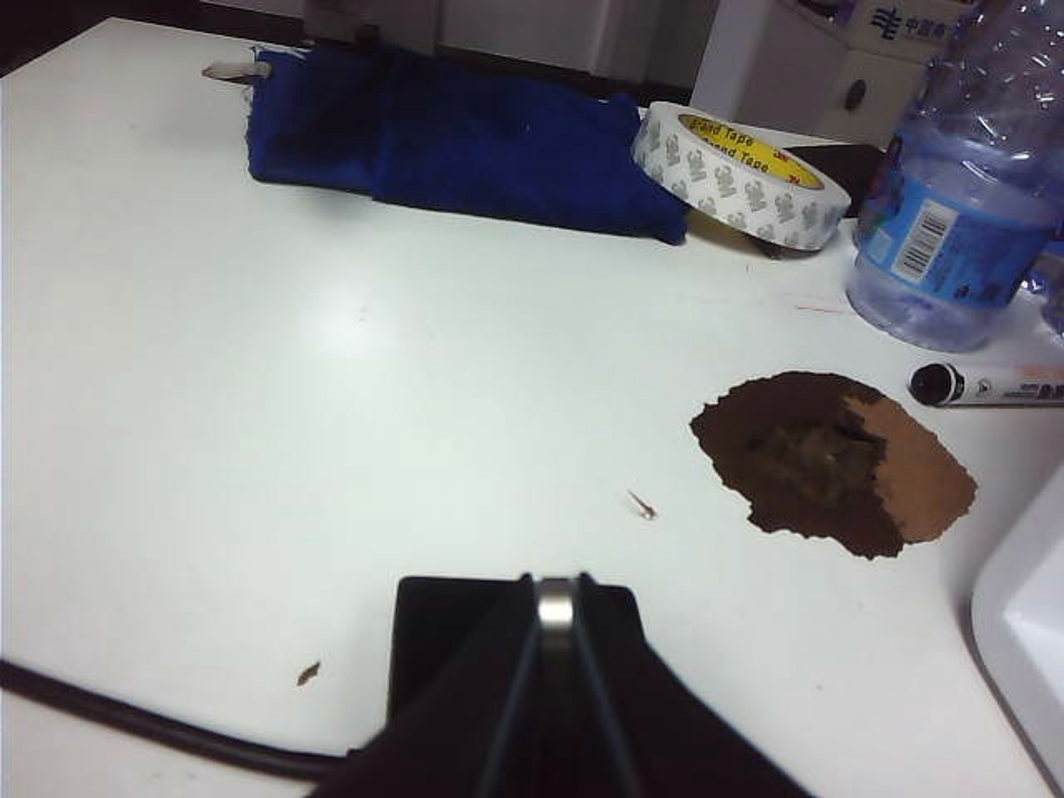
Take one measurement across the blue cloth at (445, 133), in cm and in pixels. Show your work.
Physical span ≈ 20.3 cm
Edges: (251, 106), (631, 160)
Span in pixels = √((631 − 251)² + (160 − 106)²) = 384 px
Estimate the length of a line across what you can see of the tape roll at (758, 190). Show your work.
Physical span ≈ 11.0 cm
Edges: (639, 131), (835, 226)
Span in pixels = √((835 − 639)² + (226 − 131)²) = 218 px
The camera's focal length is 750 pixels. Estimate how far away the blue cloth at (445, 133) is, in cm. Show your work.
Depth = focal length × physical span / span in pixels = 750 × 20.3 / 384 = 39.6 cm
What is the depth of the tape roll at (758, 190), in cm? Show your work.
Depth = focal length × physical span / span in pixels = 750 × 11.0 / 218 = 37.8 cm
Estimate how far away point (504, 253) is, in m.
0.33
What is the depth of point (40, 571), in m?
0.16
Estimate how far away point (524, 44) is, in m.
3.52
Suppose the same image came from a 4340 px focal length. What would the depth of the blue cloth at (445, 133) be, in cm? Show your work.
Depth = focal length × physical span / span in pixels = 4340 × 20.3 / 384 = 229.4 cm
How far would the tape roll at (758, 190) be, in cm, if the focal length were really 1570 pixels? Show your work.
Depth = focal length × physical span / span in pixels = 1570 × 11.0 / 218 = 79.2 cm
